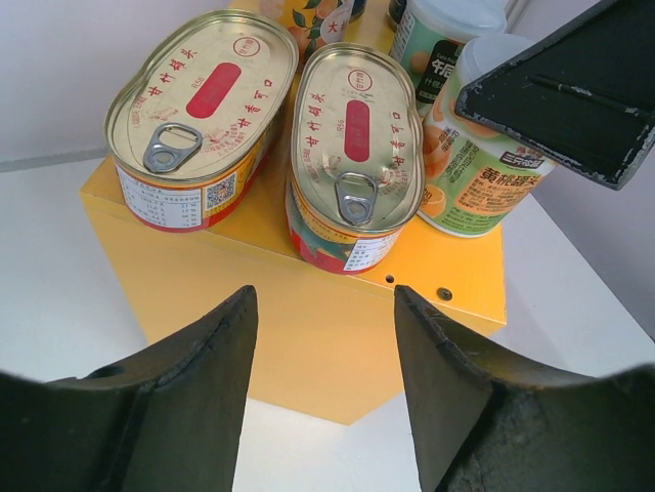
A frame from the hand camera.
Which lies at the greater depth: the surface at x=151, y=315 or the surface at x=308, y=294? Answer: Looks like the surface at x=151, y=315.
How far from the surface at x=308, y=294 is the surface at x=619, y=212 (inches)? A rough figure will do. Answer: Close to 29 in.
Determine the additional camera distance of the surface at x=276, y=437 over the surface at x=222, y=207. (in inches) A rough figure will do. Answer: by 11 in
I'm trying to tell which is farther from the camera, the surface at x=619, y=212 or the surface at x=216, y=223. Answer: Looks like the surface at x=619, y=212.
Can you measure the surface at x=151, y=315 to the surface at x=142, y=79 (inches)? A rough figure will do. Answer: Approximately 8 in.
